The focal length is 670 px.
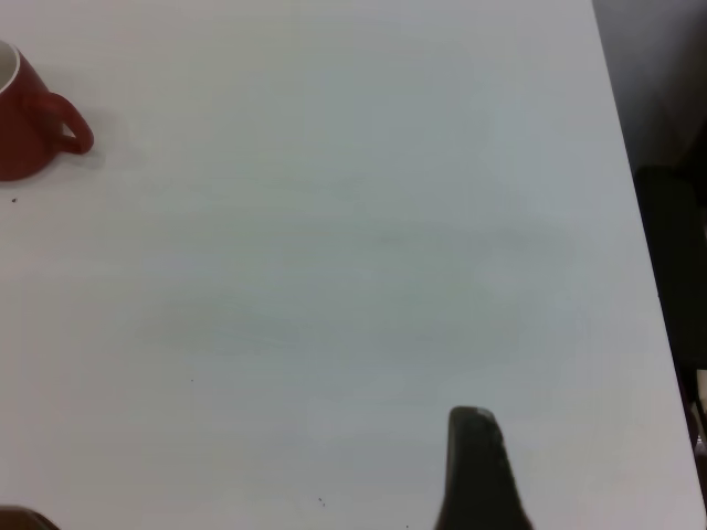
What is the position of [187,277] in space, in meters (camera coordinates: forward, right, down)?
(0.532, -0.127, 0.006)

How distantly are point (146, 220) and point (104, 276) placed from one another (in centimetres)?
5.9

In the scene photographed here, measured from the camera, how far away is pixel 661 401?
48.1cm

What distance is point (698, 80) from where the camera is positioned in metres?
1.049

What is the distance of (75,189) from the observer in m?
0.574

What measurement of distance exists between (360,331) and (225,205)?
16.2cm

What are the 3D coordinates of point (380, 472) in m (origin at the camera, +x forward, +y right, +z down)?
(0.457, 0.022, 0.137)

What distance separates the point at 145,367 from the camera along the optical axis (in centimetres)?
49.5

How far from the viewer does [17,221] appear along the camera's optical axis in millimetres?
558

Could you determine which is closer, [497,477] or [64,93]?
[497,477]

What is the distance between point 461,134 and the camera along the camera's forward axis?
60.2 centimetres

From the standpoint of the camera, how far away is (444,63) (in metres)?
0.645

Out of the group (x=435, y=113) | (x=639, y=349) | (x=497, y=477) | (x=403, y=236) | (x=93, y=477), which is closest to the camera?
(x=497, y=477)

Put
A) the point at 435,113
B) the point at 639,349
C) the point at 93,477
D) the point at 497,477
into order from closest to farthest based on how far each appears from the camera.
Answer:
the point at 497,477
the point at 93,477
the point at 639,349
the point at 435,113

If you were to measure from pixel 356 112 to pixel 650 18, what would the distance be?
0.586 meters

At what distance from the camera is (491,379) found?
0.489 m

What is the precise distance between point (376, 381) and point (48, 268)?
0.275 m

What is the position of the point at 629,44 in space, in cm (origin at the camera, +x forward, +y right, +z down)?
(100.6, 41.8, -33.6)

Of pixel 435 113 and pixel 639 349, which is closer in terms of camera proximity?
pixel 639 349

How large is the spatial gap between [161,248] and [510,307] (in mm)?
281

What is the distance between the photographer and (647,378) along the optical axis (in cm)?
48.9

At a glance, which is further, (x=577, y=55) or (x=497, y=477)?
(x=577, y=55)

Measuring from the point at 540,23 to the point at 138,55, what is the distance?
0.394 metres
